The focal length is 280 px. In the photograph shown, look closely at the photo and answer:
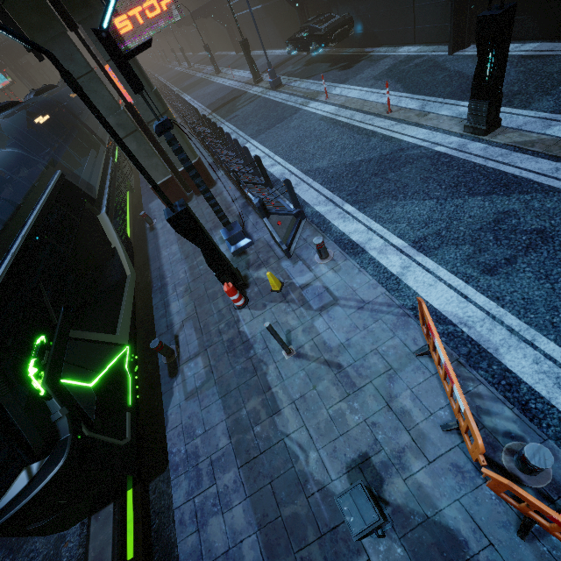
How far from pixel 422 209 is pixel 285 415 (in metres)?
5.32

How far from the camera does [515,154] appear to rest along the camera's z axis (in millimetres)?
6438

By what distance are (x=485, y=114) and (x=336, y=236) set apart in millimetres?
4657

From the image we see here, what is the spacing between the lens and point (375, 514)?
2758 millimetres

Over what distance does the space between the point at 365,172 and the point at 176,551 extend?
9.42 meters

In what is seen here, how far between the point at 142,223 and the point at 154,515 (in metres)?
12.2

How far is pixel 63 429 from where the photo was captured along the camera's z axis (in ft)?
12.6

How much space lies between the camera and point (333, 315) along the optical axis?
5547 mm

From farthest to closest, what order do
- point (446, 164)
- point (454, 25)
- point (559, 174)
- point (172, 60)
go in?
point (172, 60), point (454, 25), point (446, 164), point (559, 174)

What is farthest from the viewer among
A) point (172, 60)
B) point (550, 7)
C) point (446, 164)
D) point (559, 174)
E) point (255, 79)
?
point (172, 60)

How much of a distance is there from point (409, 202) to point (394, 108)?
538 cm

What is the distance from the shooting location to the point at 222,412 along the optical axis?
5.14 m

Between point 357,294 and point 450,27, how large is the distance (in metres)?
11.8

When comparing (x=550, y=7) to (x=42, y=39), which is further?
(x=550, y=7)

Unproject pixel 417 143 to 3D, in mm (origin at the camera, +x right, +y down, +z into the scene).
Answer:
(3966, -3966, 8109)

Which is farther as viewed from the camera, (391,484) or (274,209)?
(274,209)

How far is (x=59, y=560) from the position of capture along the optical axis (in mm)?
5645

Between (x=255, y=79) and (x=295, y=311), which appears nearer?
(x=295, y=311)

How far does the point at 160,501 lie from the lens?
17.9ft

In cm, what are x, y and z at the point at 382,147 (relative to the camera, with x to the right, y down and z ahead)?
(315, -410, 866)

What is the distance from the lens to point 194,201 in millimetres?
11398

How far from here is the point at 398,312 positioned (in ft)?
16.6

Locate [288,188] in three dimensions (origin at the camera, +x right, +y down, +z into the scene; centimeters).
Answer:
(21, -238, 721)
